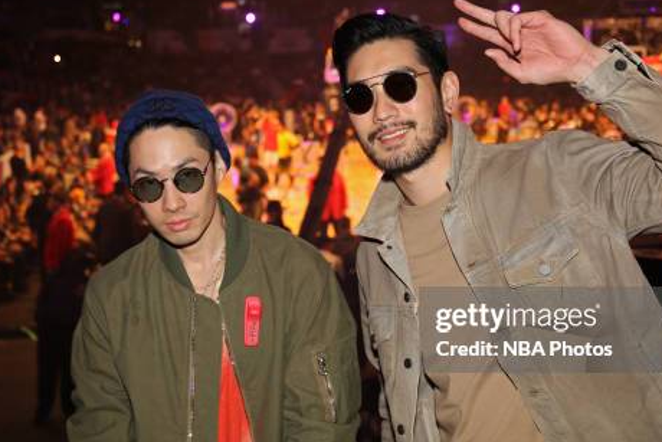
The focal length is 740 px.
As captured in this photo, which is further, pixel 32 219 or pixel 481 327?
pixel 32 219

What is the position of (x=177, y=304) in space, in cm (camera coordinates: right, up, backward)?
(-52, -28, -250)

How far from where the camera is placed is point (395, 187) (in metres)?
2.85

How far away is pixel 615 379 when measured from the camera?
2.27 metres

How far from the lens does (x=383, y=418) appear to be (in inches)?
109

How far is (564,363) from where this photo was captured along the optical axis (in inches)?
91.0

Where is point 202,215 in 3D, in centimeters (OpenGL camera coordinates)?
(-44, 2, -255)

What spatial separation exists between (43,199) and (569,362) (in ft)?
34.5

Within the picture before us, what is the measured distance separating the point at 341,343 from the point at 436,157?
0.73 metres

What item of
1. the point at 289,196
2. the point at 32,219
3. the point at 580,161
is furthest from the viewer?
the point at 289,196

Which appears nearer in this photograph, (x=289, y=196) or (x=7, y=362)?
(x=7, y=362)

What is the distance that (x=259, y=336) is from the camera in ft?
8.04

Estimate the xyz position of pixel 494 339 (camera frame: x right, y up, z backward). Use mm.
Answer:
(526, -380, -2373)

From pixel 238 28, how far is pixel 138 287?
35.5 metres

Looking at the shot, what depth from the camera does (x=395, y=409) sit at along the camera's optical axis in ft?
8.46

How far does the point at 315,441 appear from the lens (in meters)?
2.36

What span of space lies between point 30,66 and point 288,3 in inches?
566

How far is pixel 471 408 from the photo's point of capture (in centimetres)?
237

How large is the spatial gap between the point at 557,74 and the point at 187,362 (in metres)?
1.48

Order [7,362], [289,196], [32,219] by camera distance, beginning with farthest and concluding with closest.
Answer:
[289,196] > [32,219] > [7,362]

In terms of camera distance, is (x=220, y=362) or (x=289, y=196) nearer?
(x=220, y=362)

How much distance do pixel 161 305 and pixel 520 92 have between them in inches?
1100

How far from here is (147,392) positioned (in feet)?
8.03
